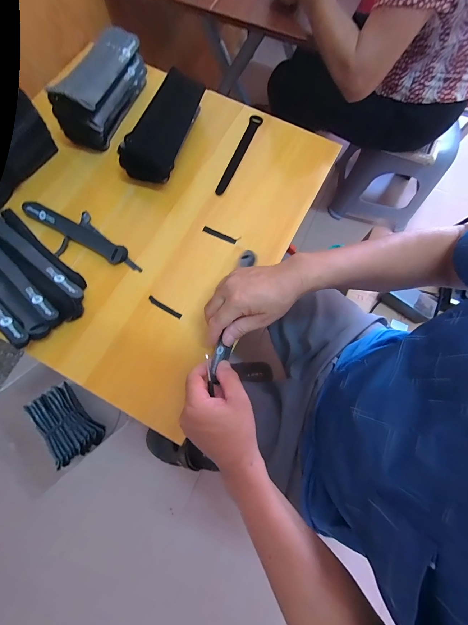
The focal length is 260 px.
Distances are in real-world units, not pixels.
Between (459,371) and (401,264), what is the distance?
0.500 feet

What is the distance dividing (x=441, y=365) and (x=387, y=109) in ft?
2.227

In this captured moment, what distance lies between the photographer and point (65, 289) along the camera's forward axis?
0.391 metres

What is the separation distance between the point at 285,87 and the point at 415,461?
0.835 meters

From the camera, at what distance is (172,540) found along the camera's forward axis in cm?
81.7

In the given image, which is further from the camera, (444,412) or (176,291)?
(176,291)

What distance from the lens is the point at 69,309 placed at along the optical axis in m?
0.382

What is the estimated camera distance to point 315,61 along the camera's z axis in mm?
571

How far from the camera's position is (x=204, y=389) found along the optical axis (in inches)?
12.30

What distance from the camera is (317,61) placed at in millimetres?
569

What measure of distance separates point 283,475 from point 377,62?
74.4 centimetres

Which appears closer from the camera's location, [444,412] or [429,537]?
[429,537]

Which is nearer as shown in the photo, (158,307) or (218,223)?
(158,307)

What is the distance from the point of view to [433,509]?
203mm

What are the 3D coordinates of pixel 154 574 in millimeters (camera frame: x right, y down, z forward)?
(-231, 755, 742)

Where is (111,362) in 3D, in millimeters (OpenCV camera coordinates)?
(-177, 73, 380)

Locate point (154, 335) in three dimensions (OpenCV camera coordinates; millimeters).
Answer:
(-122, 35, 400)

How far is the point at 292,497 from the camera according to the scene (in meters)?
0.399

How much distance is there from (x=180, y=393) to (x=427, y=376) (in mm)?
295

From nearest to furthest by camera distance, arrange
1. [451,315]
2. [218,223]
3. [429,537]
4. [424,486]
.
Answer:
[429,537]
[424,486]
[451,315]
[218,223]

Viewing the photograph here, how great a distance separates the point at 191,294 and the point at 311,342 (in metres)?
0.241

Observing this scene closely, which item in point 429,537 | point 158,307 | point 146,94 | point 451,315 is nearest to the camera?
point 429,537

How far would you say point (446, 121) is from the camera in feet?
2.100
